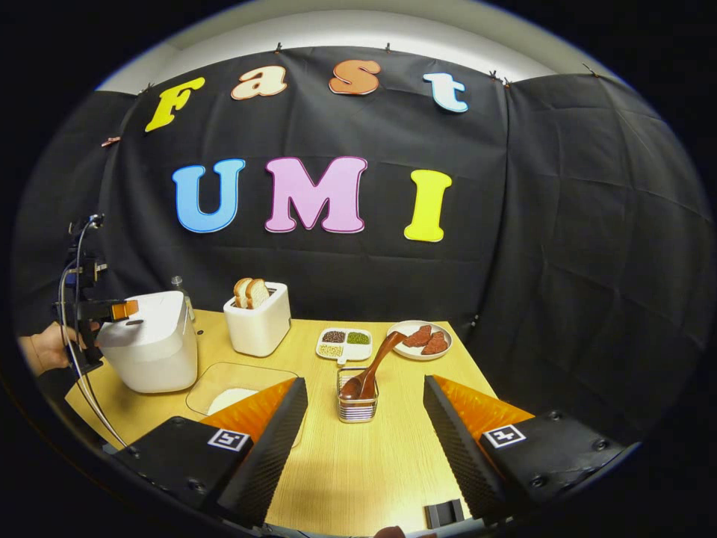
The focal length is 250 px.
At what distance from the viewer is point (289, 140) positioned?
740 mm

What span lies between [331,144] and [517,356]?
118.1 centimetres

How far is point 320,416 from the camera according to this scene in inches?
15.86

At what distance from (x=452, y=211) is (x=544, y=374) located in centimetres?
81.6

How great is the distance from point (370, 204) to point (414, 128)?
41.0 cm

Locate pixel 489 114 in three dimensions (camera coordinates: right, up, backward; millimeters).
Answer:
(606, 826, -756)

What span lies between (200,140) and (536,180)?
53.48 inches

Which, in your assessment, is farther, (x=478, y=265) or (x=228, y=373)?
(x=478, y=265)

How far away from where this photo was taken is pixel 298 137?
742 millimetres

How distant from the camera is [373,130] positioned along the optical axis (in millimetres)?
760

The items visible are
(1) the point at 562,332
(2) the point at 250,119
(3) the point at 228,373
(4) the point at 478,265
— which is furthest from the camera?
(4) the point at 478,265

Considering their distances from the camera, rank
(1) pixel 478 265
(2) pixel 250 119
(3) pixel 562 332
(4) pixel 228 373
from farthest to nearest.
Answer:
(1) pixel 478 265 > (2) pixel 250 119 > (3) pixel 562 332 > (4) pixel 228 373

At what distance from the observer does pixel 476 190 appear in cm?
84.4

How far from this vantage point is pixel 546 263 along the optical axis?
678 millimetres

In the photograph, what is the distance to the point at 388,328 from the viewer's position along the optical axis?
0.780 m

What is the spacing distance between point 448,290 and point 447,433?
929 millimetres

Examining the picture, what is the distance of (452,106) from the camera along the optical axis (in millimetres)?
747

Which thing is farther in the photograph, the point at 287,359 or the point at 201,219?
the point at 201,219

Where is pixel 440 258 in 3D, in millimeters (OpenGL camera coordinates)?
(323, 46, -907)

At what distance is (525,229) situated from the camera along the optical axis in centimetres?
77.3

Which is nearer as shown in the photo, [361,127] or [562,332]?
[562,332]

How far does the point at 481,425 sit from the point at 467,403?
2.2 cm

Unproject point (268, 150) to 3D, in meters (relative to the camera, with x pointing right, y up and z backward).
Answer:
(-0.337, 0.502, -0.744)
